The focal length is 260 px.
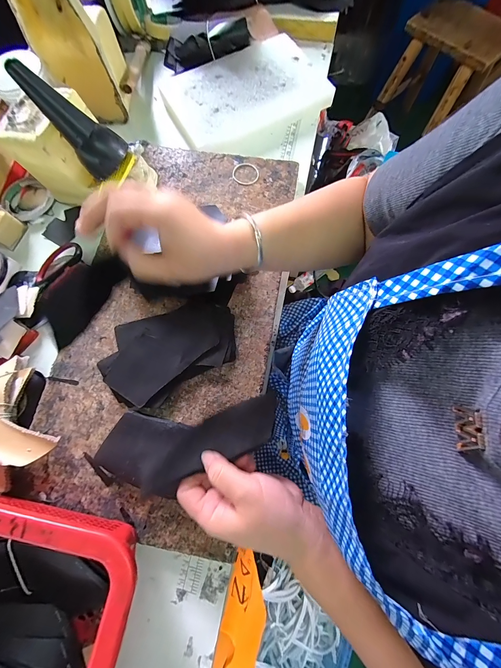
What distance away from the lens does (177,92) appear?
0.497 meters

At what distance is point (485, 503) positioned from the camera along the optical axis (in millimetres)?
131

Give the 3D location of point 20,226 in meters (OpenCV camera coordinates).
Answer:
(-0.392, -0.184, 0.448)

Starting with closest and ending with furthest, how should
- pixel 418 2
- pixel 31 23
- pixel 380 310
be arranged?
pixel 380 310 → pixel 31 23 → pixel 418 2

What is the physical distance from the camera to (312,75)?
0.515 metres

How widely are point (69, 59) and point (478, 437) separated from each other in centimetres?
72.3

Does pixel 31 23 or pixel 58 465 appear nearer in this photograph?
pixel 58 465

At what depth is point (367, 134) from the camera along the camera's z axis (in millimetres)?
792

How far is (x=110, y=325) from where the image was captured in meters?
0.387

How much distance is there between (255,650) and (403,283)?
764mm

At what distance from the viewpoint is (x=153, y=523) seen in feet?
1.045

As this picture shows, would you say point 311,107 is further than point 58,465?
Yes

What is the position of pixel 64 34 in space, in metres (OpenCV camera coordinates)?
(-0.289, -0.466, 0.408)

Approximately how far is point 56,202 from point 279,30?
58.5 cm

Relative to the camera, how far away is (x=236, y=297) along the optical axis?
0.395 m

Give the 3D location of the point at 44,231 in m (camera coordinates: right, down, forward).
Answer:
(-0.359, -0.179, 0.457)

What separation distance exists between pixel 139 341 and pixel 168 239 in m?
0.185

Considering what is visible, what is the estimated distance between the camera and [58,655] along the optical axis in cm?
26.7

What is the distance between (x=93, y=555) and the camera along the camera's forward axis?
20.9 cm

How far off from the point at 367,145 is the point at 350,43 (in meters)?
1.203

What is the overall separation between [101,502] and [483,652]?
36.2 cm

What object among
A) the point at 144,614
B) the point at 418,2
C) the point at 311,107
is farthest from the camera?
the point at 418,2
